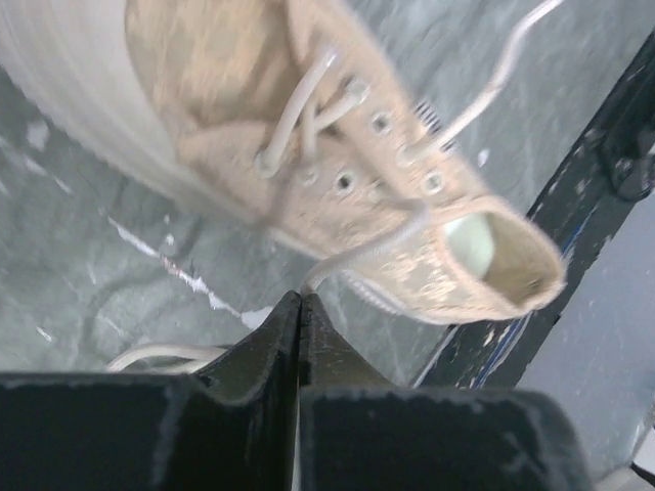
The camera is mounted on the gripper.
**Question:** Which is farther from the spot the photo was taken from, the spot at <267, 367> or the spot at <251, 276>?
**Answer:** spot at <251, 276>

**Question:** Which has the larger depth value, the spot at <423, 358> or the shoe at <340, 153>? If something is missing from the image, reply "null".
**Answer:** spot at <423, 358>

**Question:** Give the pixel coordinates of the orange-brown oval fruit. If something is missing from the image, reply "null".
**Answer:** null

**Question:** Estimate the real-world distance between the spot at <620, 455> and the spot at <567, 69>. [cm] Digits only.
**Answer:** 57.2

